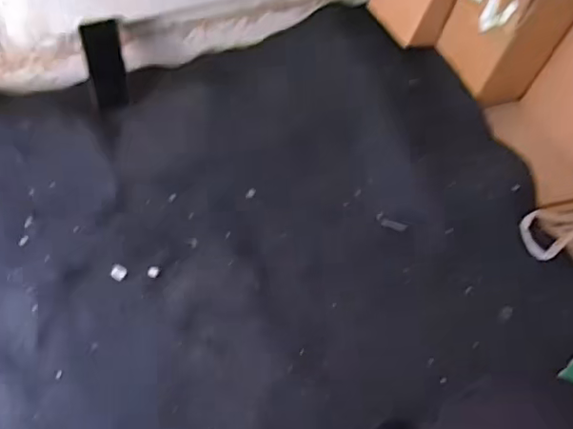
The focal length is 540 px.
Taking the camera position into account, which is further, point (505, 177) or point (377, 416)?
point (505, 177)

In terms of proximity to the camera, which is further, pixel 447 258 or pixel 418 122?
pixel 418 122

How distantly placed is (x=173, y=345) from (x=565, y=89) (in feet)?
2.744

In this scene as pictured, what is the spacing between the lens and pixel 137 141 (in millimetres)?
1103

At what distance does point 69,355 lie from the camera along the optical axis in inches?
32.89

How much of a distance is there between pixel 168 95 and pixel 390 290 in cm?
62.2

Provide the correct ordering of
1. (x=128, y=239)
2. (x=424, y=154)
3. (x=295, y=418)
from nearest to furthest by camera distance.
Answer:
(x=295, y=418) → (x=128, y=239) → (x=424, y=154)

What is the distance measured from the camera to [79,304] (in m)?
0.888

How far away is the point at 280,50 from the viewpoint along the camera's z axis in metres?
1.263

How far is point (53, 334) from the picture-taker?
2.814 ft

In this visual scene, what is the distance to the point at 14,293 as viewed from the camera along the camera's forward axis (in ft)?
2.929

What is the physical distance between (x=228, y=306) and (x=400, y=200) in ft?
1.210

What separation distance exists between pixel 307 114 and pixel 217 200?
258 millimetres

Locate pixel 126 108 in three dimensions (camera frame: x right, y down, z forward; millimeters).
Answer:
(-342, -216, 1154)

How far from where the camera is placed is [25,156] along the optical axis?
1.094 m

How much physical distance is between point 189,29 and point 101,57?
0.741 feet

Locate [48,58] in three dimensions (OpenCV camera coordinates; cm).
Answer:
(-49.1, -31.4, 111.7)

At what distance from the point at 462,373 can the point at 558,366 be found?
15.2cm

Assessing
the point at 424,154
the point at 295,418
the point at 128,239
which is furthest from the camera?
the point at 424,154

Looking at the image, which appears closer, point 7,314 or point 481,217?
point 7,314

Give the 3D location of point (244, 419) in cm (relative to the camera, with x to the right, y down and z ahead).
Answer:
(-6.6, 31.6, 80.0)

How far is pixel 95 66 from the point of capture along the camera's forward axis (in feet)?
3.604

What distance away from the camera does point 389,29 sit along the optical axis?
47.98 inches
